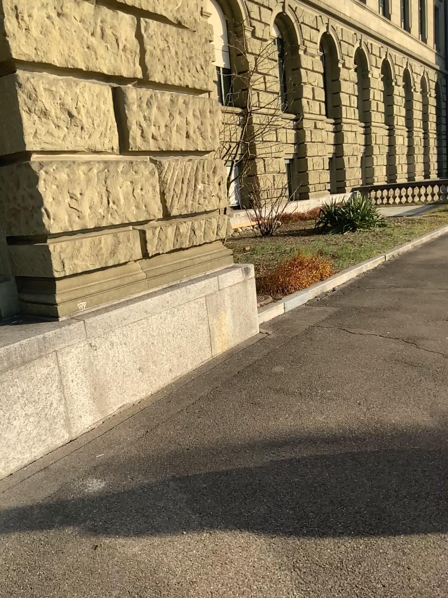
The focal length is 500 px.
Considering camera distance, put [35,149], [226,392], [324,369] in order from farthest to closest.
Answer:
[324,369], [226,392], [35,149]

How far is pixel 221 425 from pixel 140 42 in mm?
2793

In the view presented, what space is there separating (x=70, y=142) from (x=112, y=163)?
1.19ft

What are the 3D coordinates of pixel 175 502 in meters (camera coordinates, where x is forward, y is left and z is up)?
(2.40, 0.23, -1.02)

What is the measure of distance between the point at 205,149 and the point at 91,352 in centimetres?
209

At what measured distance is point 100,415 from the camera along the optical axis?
331cm

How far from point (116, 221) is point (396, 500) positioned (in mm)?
2485

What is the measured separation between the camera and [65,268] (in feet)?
10.5

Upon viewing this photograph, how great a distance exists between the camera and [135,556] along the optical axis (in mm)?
2078

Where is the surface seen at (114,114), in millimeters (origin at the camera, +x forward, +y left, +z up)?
(3512, 770, 1261)

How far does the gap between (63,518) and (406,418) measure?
2021 mm

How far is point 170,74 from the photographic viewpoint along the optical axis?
3920 mm

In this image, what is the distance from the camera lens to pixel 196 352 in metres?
4.17

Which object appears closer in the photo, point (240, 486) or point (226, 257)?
point (240, 486)

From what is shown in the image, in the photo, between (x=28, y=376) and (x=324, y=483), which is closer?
(x=324, y=483)

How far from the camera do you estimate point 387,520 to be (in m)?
2.16

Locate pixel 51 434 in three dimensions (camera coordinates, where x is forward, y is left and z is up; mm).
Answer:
(2986, 1035, -856)

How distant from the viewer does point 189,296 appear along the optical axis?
4012 millimetres

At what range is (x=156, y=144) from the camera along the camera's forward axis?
12.5 feet

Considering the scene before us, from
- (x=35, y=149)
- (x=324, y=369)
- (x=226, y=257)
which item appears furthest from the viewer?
(x=226, y=257)

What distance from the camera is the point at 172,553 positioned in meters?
2.07

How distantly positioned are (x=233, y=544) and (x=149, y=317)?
1.88 meters
